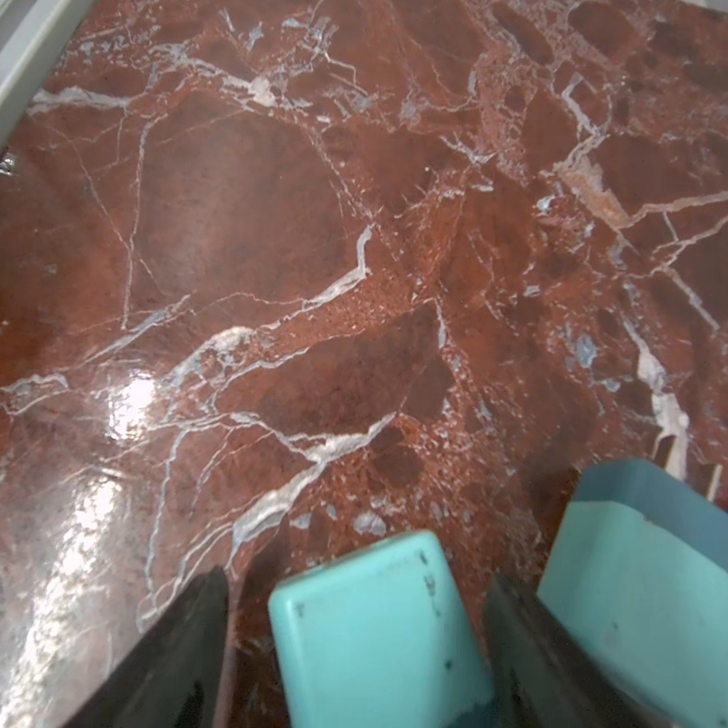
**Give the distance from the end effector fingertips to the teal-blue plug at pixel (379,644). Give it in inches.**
0.4 in.

